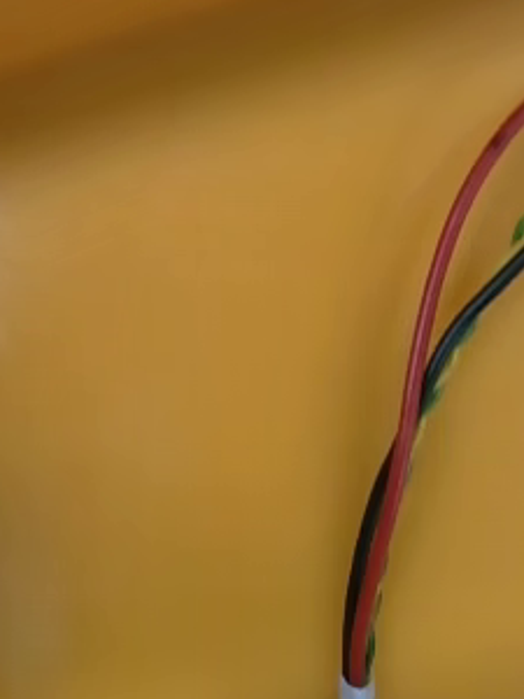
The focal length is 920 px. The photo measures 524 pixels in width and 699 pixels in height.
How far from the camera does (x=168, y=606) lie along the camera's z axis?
0.393ft

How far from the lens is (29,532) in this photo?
11.9cm

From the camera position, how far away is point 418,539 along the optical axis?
11.6cm

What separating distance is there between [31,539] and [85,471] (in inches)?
0.48

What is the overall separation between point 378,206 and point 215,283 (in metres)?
0.021

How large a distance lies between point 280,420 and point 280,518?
1.3 centimetres

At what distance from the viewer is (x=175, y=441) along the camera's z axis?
0.116 meters

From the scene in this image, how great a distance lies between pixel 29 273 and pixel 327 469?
0.144 ft

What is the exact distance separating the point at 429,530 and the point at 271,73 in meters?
0.059

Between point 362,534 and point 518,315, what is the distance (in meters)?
0.033

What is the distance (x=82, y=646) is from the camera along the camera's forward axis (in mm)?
122

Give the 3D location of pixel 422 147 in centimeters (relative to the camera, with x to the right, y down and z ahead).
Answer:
(1.9, -2.3, 10.8)

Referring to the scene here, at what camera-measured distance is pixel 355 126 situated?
0.355 ft

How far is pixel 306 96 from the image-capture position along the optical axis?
10.8 centimetres

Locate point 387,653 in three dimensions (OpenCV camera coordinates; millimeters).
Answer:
(17, 40, 119)

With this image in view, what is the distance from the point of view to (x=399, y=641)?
0.119 m

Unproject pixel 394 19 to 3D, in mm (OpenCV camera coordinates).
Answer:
(15, -37, 106)

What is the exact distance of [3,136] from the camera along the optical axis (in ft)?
0.362
